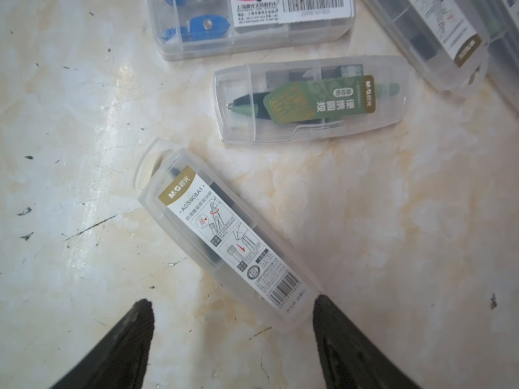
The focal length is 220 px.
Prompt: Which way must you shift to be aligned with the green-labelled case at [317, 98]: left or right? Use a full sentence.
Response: Relative to the gripper, the green-labelled case at [317, 98] is on the right.

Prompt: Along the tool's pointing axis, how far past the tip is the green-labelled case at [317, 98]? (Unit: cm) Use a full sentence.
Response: Along the tool axis, the green-labelled case at [317, 98] sits beyond the tool tip by 8.6 cm.

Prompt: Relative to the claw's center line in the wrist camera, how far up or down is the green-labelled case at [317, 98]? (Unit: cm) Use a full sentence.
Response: In the tool frame, the up-or-down offset from the tool line to the green-labelled case at [317, 98] is 7.4 cm up.

